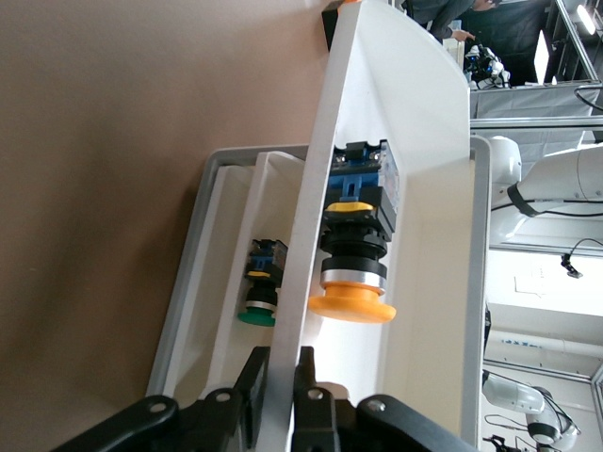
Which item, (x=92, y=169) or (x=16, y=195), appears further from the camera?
(x=92, y=169)

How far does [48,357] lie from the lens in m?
0.262

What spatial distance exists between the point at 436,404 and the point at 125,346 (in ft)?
0.871

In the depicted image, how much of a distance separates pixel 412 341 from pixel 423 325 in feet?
0.053

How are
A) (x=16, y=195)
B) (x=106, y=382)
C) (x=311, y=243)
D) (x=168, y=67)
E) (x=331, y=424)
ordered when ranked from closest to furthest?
(x=331, y=424), (x=311, y=243), (x=16, y=195), (x=106, y=382), (x=168, y=67)

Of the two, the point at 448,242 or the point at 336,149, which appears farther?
the point at 448,242

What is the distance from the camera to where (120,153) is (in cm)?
30.6

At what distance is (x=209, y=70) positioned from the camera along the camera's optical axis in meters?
0.406

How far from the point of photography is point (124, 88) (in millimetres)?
306

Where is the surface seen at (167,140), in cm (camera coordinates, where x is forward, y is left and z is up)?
(35.5, 13.4, 8.7)

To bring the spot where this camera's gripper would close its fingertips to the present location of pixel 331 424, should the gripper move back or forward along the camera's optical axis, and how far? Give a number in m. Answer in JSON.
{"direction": "back", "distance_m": 0.068}

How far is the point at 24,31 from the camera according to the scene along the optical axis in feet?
0.770

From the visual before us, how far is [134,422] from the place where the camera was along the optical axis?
10.3cm

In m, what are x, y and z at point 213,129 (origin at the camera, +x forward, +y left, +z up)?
(0.418, 0.104, 0.116)

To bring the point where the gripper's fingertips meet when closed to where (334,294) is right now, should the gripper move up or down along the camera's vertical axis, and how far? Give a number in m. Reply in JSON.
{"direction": "up", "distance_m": 0.031}

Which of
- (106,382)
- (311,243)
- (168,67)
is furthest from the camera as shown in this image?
(168,67)

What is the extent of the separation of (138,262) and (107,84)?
0.152m

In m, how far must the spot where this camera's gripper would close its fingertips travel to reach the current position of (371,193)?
0.093

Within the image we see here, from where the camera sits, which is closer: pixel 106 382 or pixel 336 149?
pixel 336 149

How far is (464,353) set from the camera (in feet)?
0.883

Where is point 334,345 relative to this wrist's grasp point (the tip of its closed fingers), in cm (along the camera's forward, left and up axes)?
(6.0, -2.9, -0.8)

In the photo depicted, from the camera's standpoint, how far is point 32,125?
242 millimetres

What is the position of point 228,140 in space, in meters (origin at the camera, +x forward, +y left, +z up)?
(0.447, 0.093, 0.110)

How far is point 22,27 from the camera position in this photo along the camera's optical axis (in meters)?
0.233

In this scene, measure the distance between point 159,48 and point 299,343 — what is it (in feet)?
1.039

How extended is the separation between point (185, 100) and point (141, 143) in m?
0.076

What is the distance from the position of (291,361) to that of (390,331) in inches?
6.94
